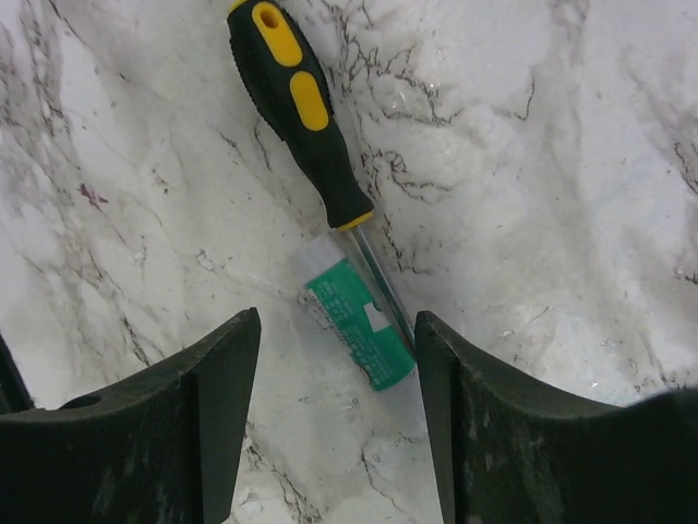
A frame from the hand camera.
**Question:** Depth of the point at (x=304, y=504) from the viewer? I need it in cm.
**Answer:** About 19.0 centimetres.

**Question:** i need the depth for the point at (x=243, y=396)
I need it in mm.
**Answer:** The depth is 128 millimetres.

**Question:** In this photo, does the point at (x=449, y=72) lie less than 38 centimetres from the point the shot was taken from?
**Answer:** yes

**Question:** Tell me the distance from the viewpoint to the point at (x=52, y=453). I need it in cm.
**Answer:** Looks like 5.0 centimetres.

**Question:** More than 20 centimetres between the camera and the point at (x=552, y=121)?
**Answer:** no

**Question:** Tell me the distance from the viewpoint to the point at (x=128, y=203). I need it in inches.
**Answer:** It's 7.1 inches away.

